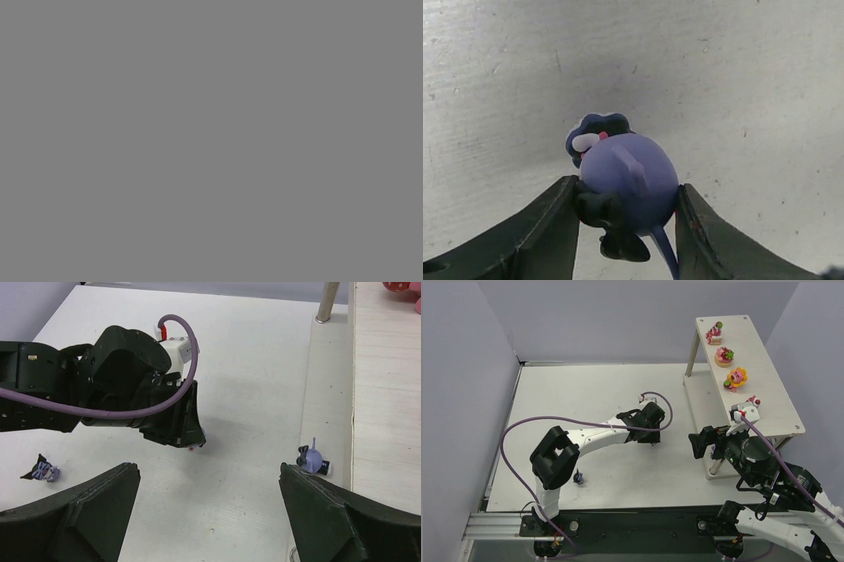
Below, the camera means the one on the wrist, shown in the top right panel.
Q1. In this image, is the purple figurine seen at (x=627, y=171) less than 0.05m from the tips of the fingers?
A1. yes

